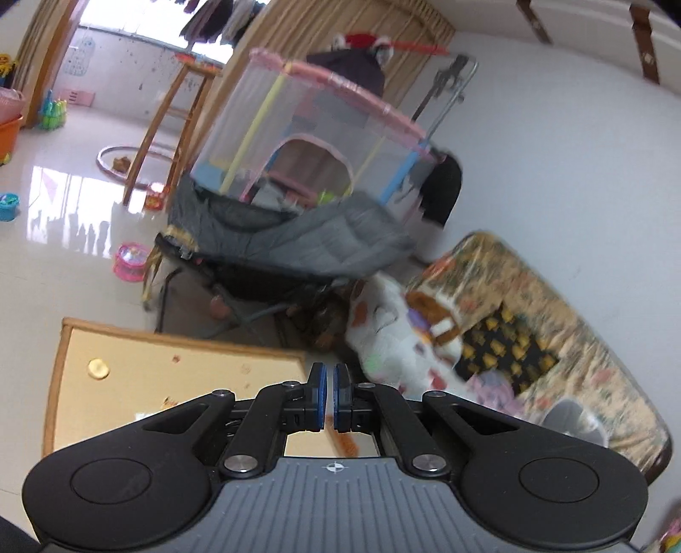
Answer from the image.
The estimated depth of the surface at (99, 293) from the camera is 3.4 ft.
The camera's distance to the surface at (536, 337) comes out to 4.1 ft.
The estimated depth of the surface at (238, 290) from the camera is 3.1 ft.
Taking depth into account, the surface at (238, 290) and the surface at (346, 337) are 2.1 ft apart.
